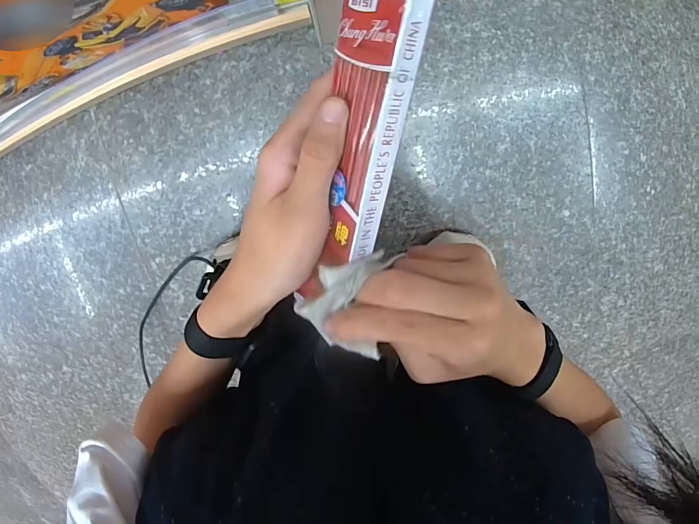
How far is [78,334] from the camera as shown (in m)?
0.55

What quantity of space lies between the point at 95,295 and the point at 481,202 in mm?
544

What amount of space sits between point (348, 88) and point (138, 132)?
37.8cm

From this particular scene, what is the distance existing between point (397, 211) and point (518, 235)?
6.54 inches

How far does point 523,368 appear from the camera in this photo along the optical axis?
246 millimetres

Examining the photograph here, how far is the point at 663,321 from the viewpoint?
598 mm

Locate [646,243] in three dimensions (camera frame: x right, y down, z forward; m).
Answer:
(0.458, -0.027, 0.534)

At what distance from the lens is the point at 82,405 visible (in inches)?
23.93

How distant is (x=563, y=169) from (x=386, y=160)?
0.41 meters

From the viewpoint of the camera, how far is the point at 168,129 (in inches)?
17.82

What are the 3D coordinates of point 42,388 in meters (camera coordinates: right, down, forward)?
(-0.554, 0.232, 0.593)

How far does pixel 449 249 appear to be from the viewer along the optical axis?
0.22 meters

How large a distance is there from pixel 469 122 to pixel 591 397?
331 mm

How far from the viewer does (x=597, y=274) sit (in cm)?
55.1

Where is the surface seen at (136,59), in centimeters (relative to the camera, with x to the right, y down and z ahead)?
(-18.9, -17.9, 31.0)

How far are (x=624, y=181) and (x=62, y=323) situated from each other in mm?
861

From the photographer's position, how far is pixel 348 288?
21.1 centimetres

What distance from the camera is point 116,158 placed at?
460 millimetres
